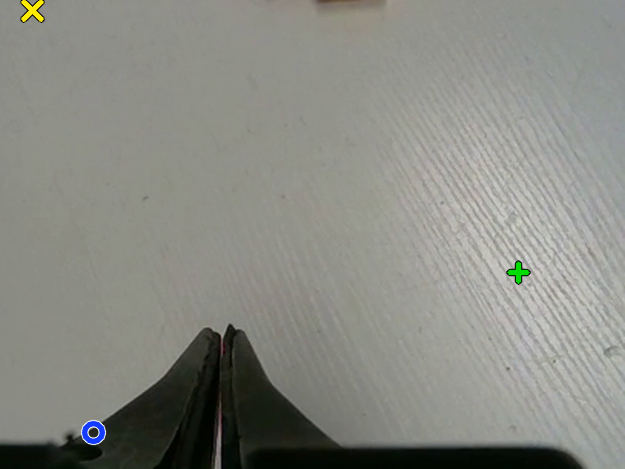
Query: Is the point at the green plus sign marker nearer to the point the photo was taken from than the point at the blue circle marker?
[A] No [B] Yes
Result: [A] No
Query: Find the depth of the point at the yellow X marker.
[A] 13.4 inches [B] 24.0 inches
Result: [A] 13.4 inches
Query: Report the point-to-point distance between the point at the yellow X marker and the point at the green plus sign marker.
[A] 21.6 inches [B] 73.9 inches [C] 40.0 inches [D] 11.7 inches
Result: [D] 11.7 inches
